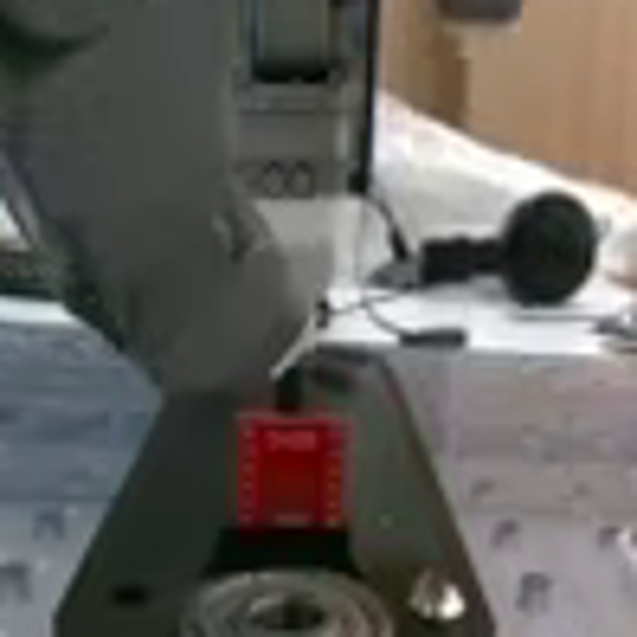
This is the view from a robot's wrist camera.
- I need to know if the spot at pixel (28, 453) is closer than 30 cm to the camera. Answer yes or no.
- yes
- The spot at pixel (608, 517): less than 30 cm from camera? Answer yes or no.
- yes
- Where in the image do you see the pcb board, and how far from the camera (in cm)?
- (299, 466), 15.5 cm
